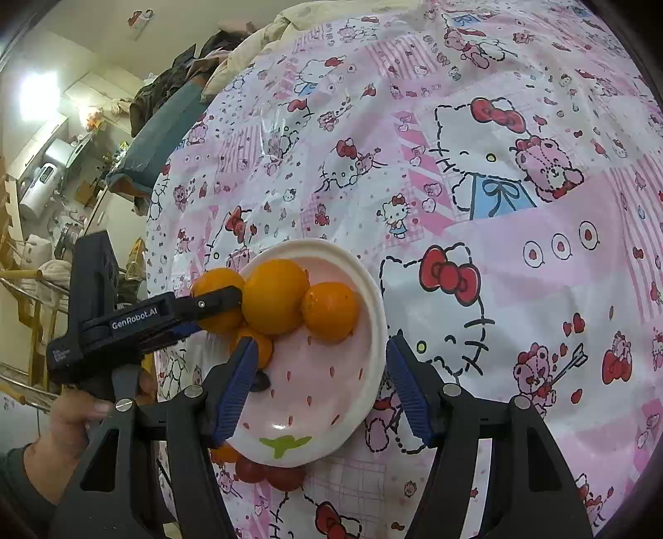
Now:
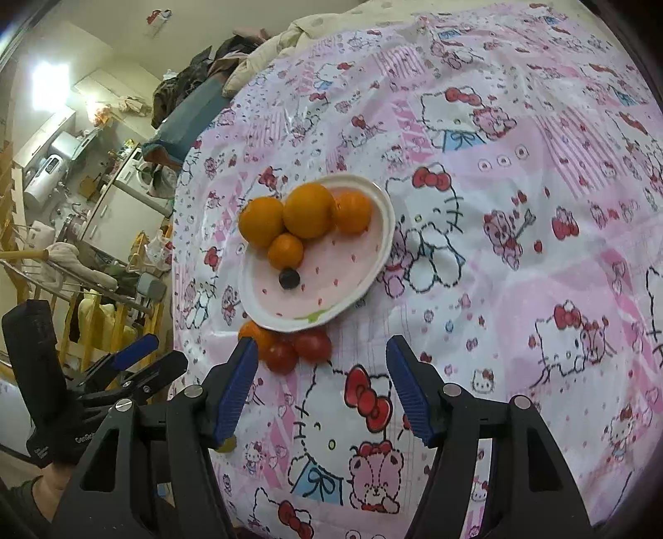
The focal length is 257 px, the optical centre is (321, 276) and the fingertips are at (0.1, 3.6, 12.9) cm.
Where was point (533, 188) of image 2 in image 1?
[597, 307]
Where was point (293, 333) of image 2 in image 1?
[260, 464]
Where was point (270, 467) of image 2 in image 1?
out of view
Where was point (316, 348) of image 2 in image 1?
[285, 479]
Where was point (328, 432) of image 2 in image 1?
out of view
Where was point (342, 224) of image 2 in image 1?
[315, 330]
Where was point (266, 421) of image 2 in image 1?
[244, 514]
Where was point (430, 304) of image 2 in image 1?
[415, 474]
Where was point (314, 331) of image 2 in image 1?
[281, 469]
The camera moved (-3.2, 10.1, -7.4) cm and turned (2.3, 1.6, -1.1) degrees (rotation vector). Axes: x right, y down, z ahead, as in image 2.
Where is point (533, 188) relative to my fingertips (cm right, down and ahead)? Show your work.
Same point in image 1: (597, 307)
Lens distortion: too large to triangulate
Depth ≈ 15.7 cm
Right of the camera ≈ 18.7 cm
Down from the camera ≈ -7.8 cm
From the fingertips = (right, down, depth) - fingertips = (18.7, -7.8, 15.7) - (0.1, 3.6, 12.9) = (18.6, -11.4, 2.8) cm
Between the fingers? no
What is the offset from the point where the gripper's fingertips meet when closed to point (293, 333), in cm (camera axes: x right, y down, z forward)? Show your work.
Same point in image 1: (260, 464)
Lens distortion: too large to triangulate
Depth ≈ 23.7 cm
Right of the camera = (x - centre x) * depth / focal length = (293 - 321) * 23.7 / 257 = -2.6 cm
Down from the camera = (y - centre y) * depth / focal length = (333 - 276) * 23.7 / 257 = 5.3 cm
From the fingertips = (right, down, depth) - fingertips = (-2.6, 5.3, 23.7) - (0.1, 3.6, 12.9) = (-2.7, 1.7, 10.8) cm
Between the fingers? no
